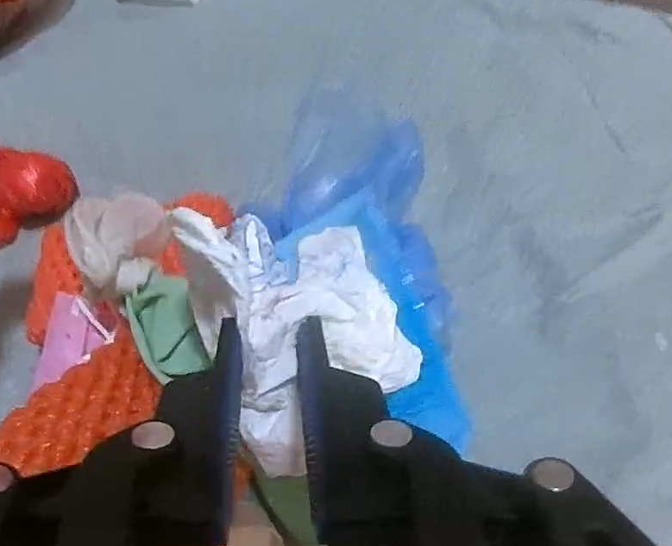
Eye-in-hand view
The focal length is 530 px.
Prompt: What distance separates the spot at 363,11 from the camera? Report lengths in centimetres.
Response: 43.5 cm

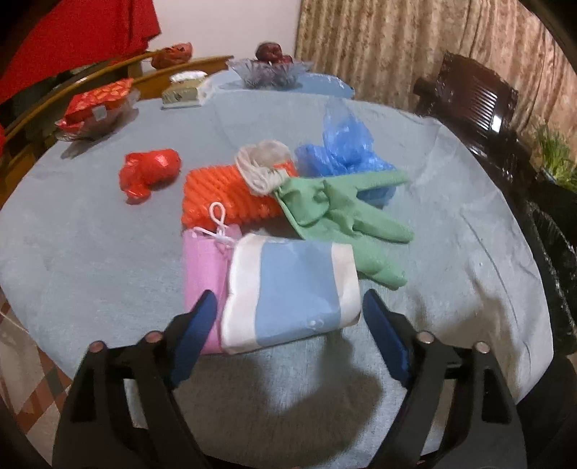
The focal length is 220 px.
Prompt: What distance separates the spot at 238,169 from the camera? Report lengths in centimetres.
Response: 14.5 cm

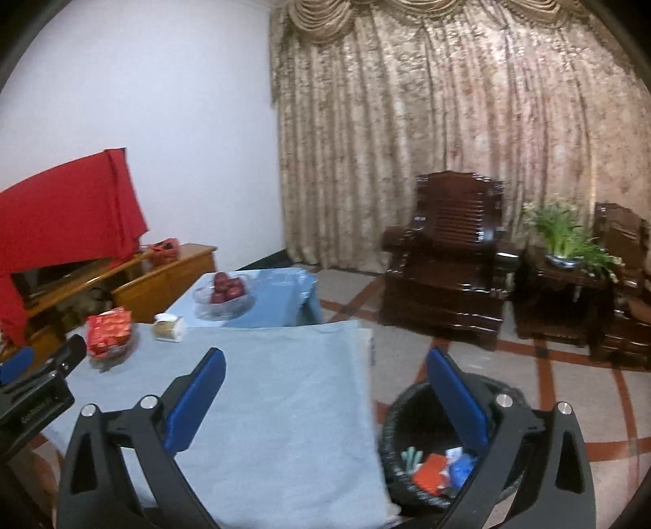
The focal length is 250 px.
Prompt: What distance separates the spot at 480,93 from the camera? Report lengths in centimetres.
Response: 132.3 cm

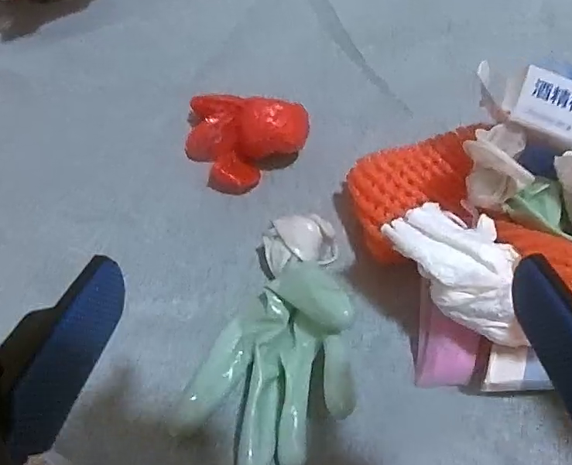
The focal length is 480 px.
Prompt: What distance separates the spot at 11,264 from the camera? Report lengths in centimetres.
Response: 30.1 cm

